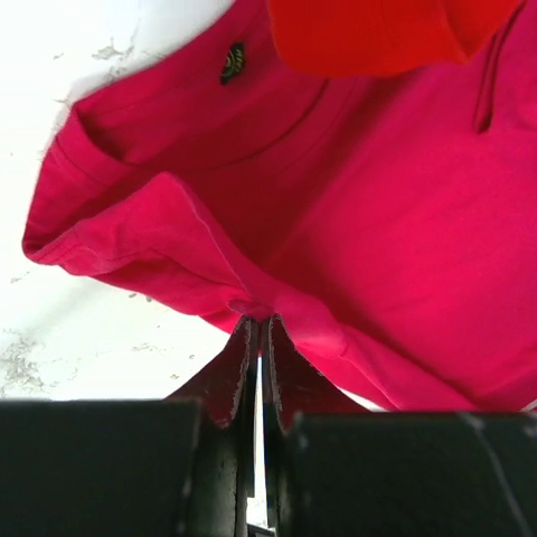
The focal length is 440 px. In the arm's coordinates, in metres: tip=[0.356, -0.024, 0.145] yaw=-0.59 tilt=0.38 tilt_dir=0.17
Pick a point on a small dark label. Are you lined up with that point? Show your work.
Small dark label: at (234, 64)
Going straight down, the gripper lands at: (196, 172)
Gap right in the picture ≈ 0.025 m
Gap up in the picture ≈ 0.059 m
Picture right, in the arm's axes = (cos(yaw), sin(yaw)) = (cos(-0.59), sin(-0.59)) = (0.831, -0.556)
Picture up, in the arm's axes = (-sin(yaw), cos(yaw)) = (0.556, 0.831)
Move = gap right · picture right + gap up · picture up = 0.025 · (0.831, -0.556) + 0.059 · (0.556, 0.831) = (0.054, 0.035) m
Goal = tip + move = (0.356, -0.024) + (0.054, 0.035) = (0.410, 0.011) m
Distance to move = √(0.054² + 0.035²) = 0.064 m
Lined up (within 0.02 m)? 0.064 ≥ 0.02, so no
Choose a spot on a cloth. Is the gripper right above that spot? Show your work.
Cloth: at (413, 217)
Going straight down, the gripper lands at: (196, 172)
Gap right in the picture ≈ 0.153 m
Gap up in the picture ≈ -0.053 m
Picture right, in the arm's axes = (cos(yaw), sin(yaw)) = (cos(-0.59), sin(-0.59)) = (0.831, -0.556)
Picture up, in the arm's axes = (-sin(yaw), cos(yaw)) = (0.556, 0.831)
Move = gap right · picture right + gap up · picture up = 0.153 · (0.831, -0.556) + (-0.053) · (0.556, 0.831) = (0.098, -0.129) m
Goal = tip + move = (0.356, -0.024) + (0.098, -0.129) = (0.454, -0.153) m
Distance to move = √(0.098² + (-0.129)²) = 0.162 m
Lined up (within 0.02 m)? 0.162 ≥ 0.02, so no
